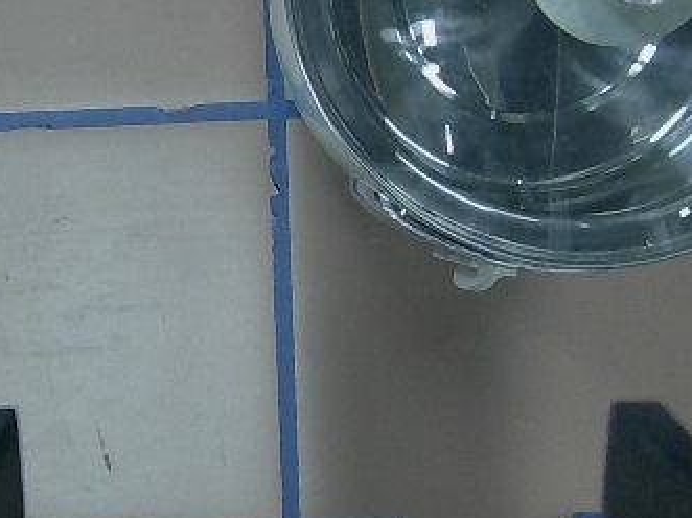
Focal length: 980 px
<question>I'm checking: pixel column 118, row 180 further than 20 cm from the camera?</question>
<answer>yes</answer>
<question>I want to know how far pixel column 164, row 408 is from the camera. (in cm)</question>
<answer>53.6</answer>
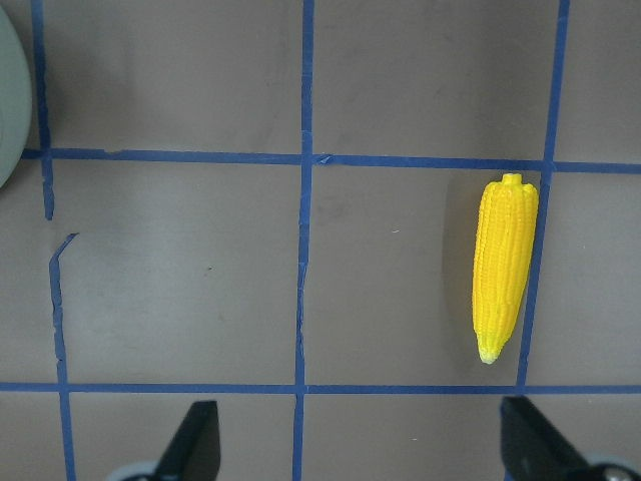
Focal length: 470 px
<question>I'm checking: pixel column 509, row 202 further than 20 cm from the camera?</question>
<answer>yes</answer>
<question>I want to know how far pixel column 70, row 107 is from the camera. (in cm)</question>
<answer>42.7</answer>
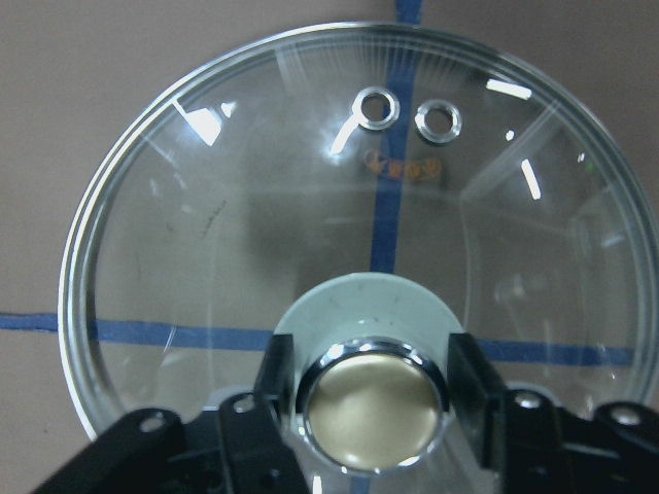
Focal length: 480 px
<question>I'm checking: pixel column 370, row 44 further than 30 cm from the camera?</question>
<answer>no</answer>
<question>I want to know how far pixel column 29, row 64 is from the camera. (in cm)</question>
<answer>17.8</answer>
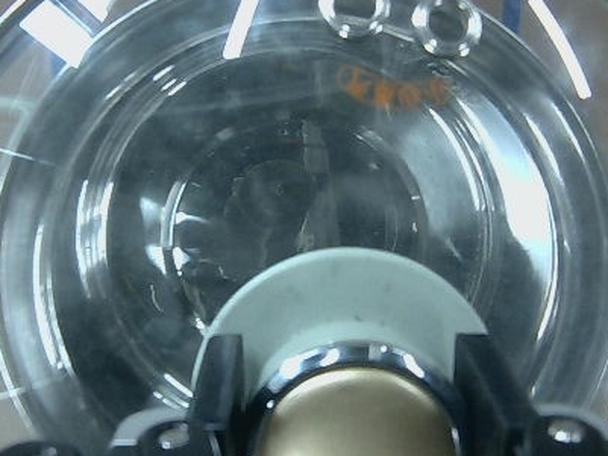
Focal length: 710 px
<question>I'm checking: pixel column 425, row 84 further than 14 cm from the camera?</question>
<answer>yes</answer>
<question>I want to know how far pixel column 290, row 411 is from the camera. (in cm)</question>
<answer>13.2</answer>
